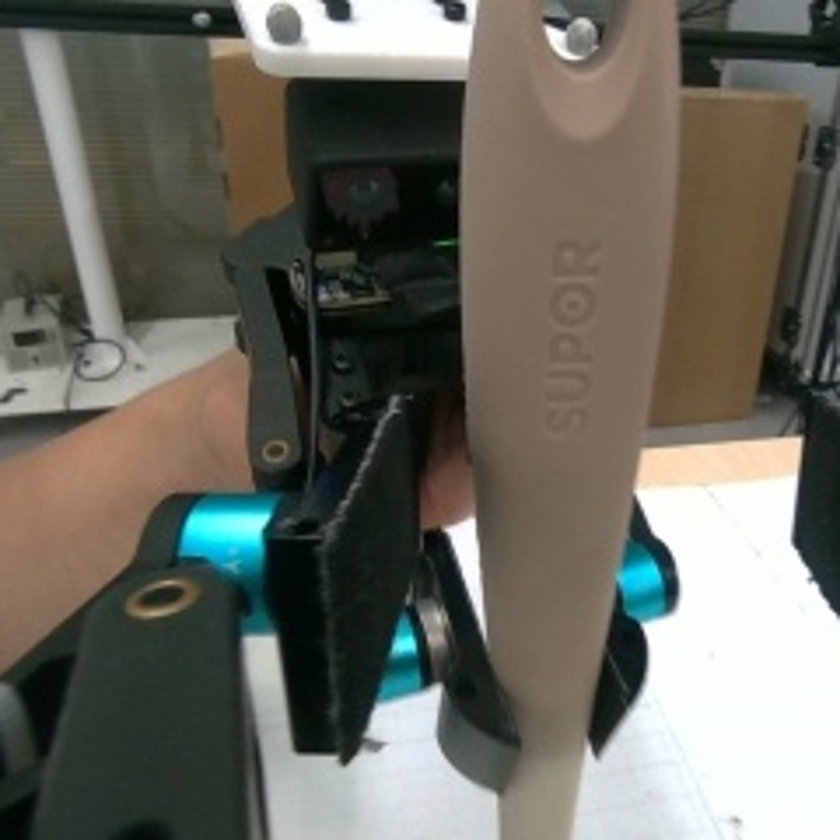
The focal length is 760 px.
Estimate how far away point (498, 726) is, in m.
0.115
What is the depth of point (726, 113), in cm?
180.5
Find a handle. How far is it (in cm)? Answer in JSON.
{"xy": [561, 351], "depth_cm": 8.2}
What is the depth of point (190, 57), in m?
2.355
